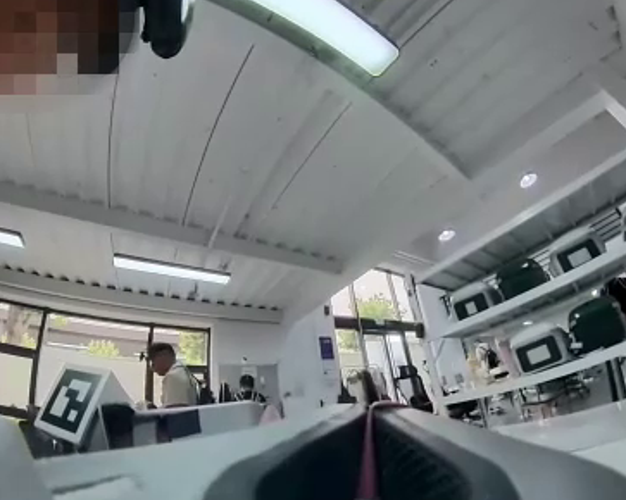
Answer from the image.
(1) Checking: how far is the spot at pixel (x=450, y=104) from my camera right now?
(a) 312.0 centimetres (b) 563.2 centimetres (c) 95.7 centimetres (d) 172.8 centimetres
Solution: (d)
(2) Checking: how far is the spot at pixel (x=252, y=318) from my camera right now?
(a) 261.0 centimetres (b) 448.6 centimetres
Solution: (b)
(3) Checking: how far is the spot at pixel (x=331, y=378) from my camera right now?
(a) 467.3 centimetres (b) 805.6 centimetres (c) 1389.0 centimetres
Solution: (a)
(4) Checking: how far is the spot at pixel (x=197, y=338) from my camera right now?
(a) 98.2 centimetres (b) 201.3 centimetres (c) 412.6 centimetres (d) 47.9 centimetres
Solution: (c)
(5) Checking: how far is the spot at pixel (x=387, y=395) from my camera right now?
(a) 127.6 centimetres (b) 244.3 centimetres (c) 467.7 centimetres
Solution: (c)
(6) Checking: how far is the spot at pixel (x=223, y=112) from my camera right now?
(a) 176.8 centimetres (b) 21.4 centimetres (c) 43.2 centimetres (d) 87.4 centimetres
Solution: (a)
